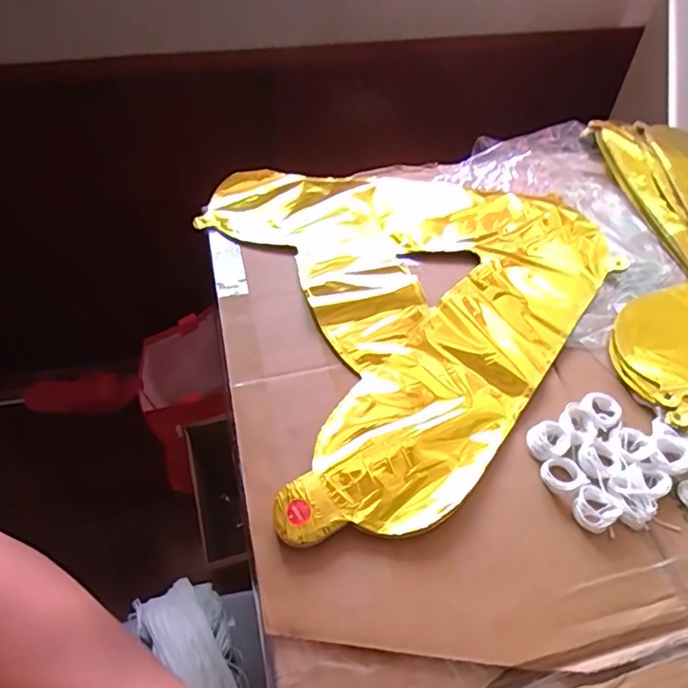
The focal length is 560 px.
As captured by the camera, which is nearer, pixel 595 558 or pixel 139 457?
pixel 595 558

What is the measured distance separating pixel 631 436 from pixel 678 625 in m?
0.122

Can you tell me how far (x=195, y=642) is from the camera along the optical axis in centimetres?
46.2

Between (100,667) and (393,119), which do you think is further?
(393,119)

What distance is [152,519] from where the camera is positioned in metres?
1.414

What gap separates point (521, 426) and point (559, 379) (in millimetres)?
60

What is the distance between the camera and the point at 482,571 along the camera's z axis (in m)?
0.347

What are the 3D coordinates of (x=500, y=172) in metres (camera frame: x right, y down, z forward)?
(0.170, -0.185, 0.610)

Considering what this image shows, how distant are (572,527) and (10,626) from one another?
32.2 cm

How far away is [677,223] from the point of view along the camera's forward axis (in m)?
0.573

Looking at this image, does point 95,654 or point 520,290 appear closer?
point 95,654

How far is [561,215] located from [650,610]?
374 mm

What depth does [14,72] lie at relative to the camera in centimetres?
85.1

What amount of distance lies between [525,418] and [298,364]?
17.7cm

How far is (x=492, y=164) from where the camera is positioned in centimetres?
61.9

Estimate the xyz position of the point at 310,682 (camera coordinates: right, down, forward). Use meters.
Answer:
(-0.019, 0.189, 0.315)

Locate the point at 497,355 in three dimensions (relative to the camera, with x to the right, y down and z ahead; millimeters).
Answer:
(125, 9, 459)

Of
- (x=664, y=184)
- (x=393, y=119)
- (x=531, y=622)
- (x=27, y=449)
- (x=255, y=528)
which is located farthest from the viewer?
(x=27, y=449)

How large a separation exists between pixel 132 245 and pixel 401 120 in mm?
542

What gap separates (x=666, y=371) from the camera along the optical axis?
43.5 cm

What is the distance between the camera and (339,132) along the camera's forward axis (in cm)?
107.4

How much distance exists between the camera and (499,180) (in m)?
0.602

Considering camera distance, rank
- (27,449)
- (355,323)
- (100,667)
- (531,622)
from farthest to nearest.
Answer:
(27,449), (355,323), (531,622), (100,667)
